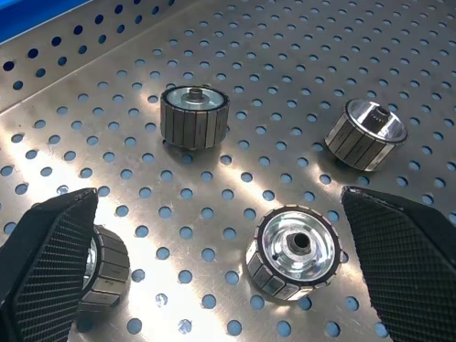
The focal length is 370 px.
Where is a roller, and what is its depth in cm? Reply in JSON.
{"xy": [294, 255], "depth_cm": 16.0}
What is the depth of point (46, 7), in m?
0.205
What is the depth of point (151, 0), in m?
0.256
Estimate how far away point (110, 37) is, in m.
0.251
